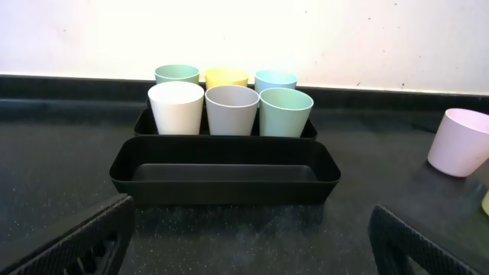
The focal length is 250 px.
Prompt: Compute the lateral displacement of the empty black tray near (224, 169) from the center of the fingertips. In centimeters, please.
Response: The TCP must translate sideways to align with the empty black tray near (224, 169), by 3.5 centimeters to the left.

Prompt: Q: lateral offset of the pink cup near (460, 143) from the end effector's fingertips. In centimeters, please.
Response: To line the gripper up with the pink cup near (460, 143), it needs to move 30.3 centimeters to the right.

Prompt: what is distance of the empty black tray near (224, 169) to the camera
In centimeters, please.
Response: In camera coordinates, the empty black tray near (224, 169) has a depth of 34.6 centimeters.

Prompt: I need the approach-axis distance from the fingertips to the pink cup near (460, 143). In centimeters, please.
Response: Projected onto the approach axis, the distance from the fingertips to the pink cup near (460, 143) comes to 26.3 centimeters.

